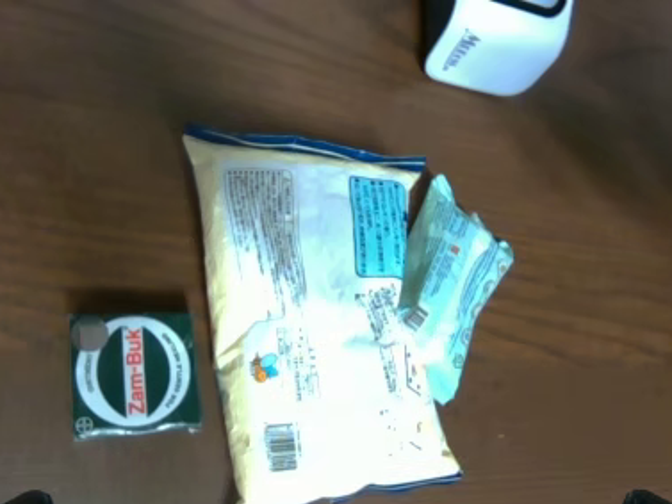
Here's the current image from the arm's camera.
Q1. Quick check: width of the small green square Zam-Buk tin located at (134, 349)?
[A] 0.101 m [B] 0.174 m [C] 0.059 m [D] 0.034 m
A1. [C] 0.059 m

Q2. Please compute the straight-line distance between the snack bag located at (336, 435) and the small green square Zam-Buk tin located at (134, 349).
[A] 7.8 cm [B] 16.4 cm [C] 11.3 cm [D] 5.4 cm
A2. [C] 11.3 cm

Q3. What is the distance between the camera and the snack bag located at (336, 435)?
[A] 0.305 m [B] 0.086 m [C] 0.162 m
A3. [A] 0.305 m

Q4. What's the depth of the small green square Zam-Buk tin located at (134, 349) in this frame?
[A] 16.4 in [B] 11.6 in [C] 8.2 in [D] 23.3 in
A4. [B] 11.6 in

